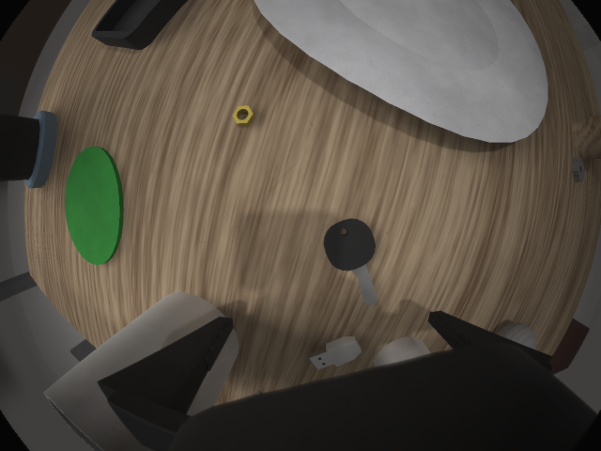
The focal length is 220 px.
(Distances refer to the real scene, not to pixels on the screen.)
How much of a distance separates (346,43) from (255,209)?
0.099m

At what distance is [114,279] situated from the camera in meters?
0.124

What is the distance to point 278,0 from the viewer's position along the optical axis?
0.076 metres

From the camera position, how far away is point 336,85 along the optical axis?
0.098 meters

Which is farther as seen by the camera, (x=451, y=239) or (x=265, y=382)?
(x=265, y=382)

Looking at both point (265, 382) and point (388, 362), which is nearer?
point (388, 362)

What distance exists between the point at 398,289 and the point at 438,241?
1.39 inches

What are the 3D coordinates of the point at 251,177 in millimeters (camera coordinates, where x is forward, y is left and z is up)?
(108, 25, 25)

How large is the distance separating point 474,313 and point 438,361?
15.6 centimetres

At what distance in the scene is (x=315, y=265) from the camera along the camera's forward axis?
112 millimetres

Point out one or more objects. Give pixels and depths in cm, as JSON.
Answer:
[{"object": "key", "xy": [352, 253], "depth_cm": 10.7}, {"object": "USB stick", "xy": [336, 352], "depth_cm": 11.0}, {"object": "nut", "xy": [240, 112], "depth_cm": 10.1}, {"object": "coaster", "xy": [95, 205], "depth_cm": 11.2}, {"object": "mug", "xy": [127, 351], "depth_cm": 5.9}]

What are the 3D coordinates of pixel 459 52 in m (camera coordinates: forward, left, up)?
(0.083, -0.104, 0.113)

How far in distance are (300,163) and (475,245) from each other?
11.7 centimetres

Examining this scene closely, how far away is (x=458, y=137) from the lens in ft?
0.319

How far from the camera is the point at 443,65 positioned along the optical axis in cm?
8.7

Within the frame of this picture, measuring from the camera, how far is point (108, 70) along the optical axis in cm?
10.0

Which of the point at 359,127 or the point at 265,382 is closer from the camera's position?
the point at 359,127

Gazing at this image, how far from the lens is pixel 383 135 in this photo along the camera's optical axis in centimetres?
10.1
